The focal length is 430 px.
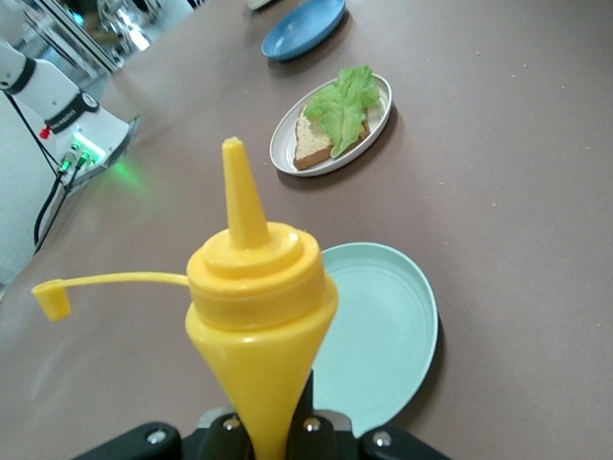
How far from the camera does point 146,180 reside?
0.89 m

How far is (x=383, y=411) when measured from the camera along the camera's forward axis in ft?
1.10

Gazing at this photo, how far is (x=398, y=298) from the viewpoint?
0.40 m

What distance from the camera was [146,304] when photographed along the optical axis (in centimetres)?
63.1

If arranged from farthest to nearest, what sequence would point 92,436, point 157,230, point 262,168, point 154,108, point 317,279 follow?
point 154,108 > point 157,230 > point 262,168 > point 92,436 > point 317,279

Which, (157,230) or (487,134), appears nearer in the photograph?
(487,134)

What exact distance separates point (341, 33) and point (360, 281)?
580 millimetres

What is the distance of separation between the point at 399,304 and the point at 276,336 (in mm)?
311

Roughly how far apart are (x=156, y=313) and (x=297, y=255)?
0.55 m

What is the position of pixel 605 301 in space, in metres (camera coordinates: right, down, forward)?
(0.228, 0.054, 0.316)

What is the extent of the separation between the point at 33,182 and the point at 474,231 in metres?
1.36

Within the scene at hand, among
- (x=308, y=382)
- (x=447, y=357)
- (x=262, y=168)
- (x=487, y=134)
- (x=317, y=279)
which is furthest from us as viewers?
(x=262, y=168)

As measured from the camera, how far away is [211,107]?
3.104 ft

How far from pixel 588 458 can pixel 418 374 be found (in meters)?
0.12

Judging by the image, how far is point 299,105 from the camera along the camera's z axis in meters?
0.69

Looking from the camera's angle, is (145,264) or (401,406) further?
(145,264)

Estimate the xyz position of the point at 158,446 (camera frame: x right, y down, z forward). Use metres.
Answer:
(-0.037, 0.054, 0.105)

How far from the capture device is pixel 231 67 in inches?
40.30

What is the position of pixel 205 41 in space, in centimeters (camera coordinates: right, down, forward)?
(-29.6, -55.5, 125.9)

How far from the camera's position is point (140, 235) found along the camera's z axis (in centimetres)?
76.3

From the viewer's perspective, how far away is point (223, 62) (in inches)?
42.19

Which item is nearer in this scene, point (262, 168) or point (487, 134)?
point (487, 134)

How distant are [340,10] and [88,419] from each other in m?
0.81
